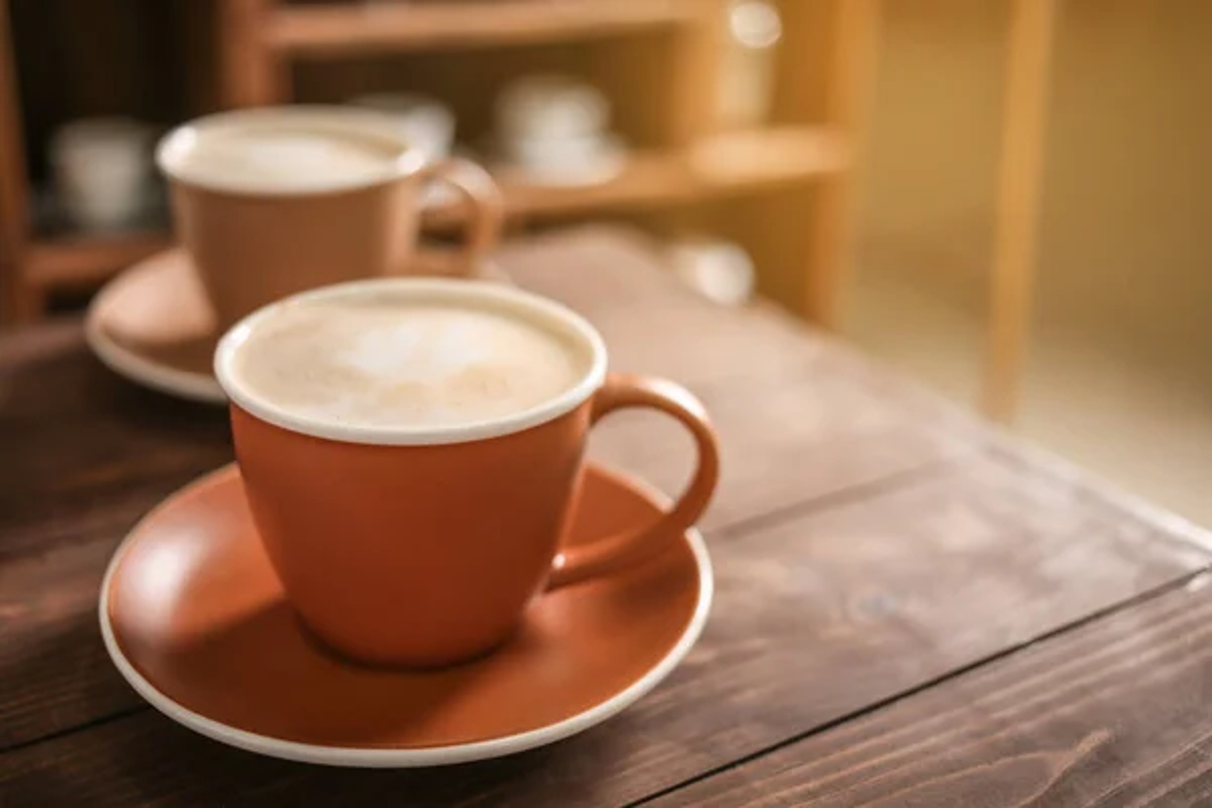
Q1. Distance from camera: which is greater, the orange cup at x=441, y=497 or the white cup on shelf at x=102, y=172?
(A) the white cup on shelf (B) the orange cup
A1. (A)

Q2. I want to know how far the surface at x=1176, y=437 is from the camera.
(A) 1463 mm (B) 2692 mm
A2. (A)

Q3. Is the separation between the saucer at x=362, y=714 and the camera under 1000 mm?
(A) No (B) Yes
A3. (B)

Q4. Taking the surface at x=196, y=659 as the reference, how far behind it is the shelf board at x=534, y=200 in depth?
(A) 479 mm (B) 1635 mm (C) 885 mm
A4. (C)

